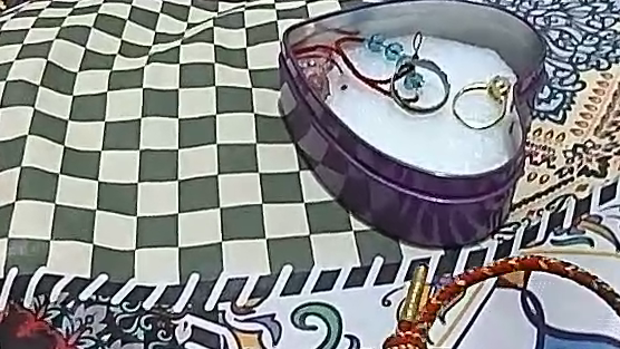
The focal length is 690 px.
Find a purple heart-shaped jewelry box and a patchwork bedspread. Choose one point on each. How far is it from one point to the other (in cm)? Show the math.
Purple heart-shaped jewelry box: at (410, 203), depth ≈ 22.3 cm
Patchwork bedspread: at (51, 289), depth ≈ 19.5 cm
Offset in the image plane ≈ 11.6 cm
Depth offset = 22.3 - 19.5 = 2.8 cm
Distance = √(offset in the image plane² + depth offset²) = √(11.6² + 2.8²) = 11.9 cm
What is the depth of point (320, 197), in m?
0.244
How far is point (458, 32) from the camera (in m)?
0.272
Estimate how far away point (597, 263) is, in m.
0.201
